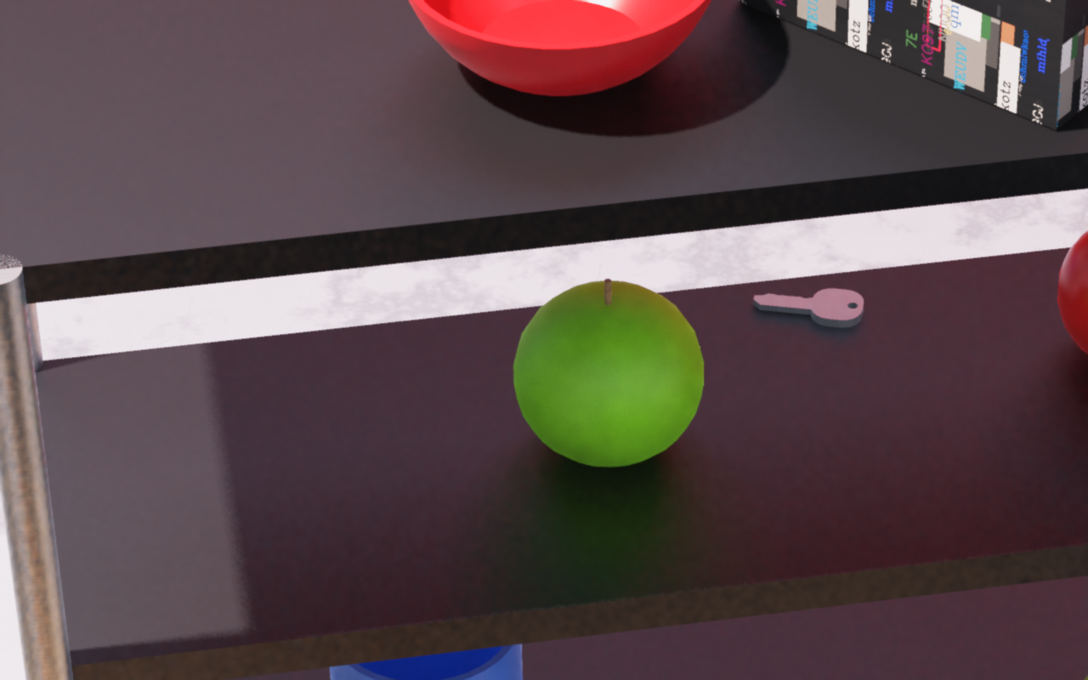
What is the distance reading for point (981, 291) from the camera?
1491mm

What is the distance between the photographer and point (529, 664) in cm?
157.9

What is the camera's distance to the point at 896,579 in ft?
4.483

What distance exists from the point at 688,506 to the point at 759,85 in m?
0.173

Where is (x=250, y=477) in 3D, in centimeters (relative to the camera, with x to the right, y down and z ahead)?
(-10.7, 5.0, 141.0)

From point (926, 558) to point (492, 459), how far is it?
0.165 meters

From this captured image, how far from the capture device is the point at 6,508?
1.278 metres

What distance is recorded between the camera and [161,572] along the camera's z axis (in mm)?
1368

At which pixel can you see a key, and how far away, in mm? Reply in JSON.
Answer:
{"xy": [818, 306], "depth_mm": 1480}

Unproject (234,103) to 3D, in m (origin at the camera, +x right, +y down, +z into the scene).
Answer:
(-0.104, -0.080, 1.299)

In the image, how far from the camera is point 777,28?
52.35 inches

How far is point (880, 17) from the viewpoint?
1.302 meters

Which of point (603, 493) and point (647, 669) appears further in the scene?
point (647, 669)

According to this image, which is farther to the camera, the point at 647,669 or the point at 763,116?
the point at 647,669

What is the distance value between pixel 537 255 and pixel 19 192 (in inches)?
74.51

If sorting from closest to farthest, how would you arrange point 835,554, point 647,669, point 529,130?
point 529,130
point 835,554
point 647,669

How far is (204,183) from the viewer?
49.68 inches

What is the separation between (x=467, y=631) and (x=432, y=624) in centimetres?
1.3
